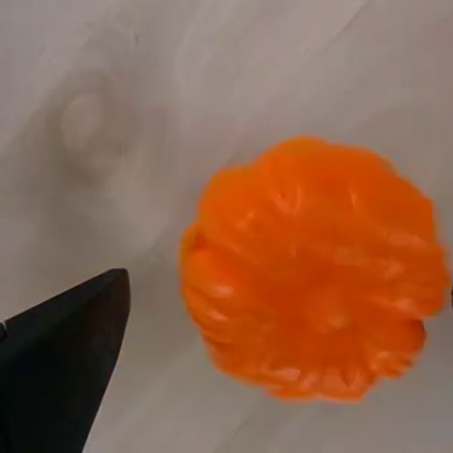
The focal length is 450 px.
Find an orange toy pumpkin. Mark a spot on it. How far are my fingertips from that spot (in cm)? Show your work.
Where the fingertips would meet: at (279, 287), depth ≈ 11.0 cm
Orange toy pumpkin: at (314, 273), depth ≈ 7.9 cm
Forward = object depth - fingertip depth = 7.9 - 11.0 = -3.1 cm
Right of the fingertips ≈ 0.3 cm
Down from the fingertips ≈ -0.8 cm
Straight-line distance = √(forward² + right² + down²) = √((-3.1)² + 0.3² + (-0.8)²) = 3.2 cm
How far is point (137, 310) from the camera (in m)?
0.113
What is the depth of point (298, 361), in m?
0.078
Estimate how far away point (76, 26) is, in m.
0.109
